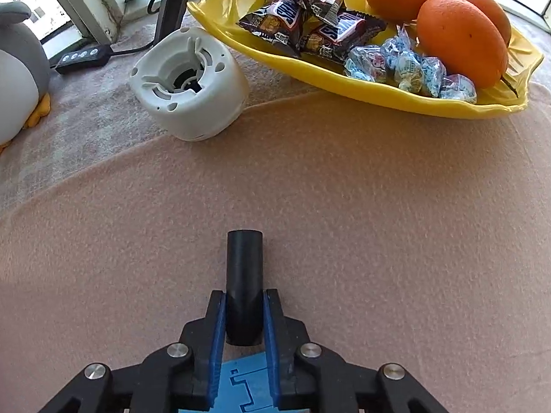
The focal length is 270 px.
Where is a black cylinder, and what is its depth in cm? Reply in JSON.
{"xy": [243, 285], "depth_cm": 11.8}
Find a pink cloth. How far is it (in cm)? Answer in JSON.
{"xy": [434, 245], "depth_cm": 12.1}
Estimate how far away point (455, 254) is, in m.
0.118
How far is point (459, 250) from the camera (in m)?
0.118
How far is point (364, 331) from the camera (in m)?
0.117
